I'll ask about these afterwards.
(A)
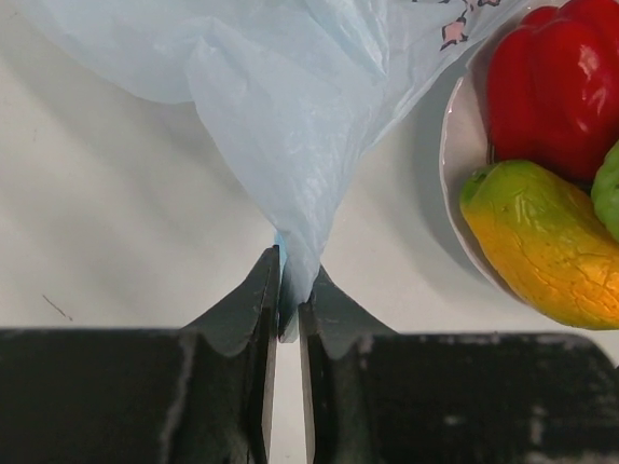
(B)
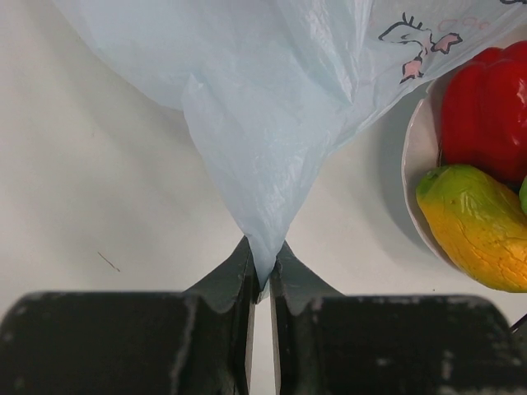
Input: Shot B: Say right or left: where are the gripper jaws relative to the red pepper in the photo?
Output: left
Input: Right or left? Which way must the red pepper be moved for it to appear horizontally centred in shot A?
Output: left
